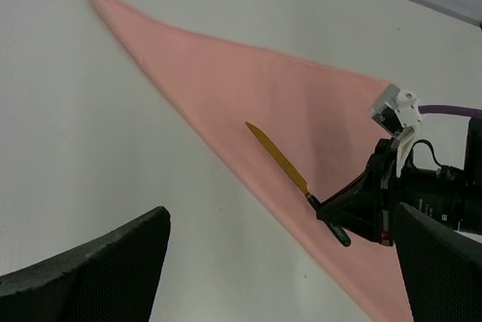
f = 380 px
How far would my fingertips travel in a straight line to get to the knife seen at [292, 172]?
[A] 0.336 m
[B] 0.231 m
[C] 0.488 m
A
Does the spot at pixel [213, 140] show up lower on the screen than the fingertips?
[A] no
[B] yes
A
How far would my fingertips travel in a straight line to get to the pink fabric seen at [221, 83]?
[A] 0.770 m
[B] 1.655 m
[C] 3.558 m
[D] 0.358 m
D
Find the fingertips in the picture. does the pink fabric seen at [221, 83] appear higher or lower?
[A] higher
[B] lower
A
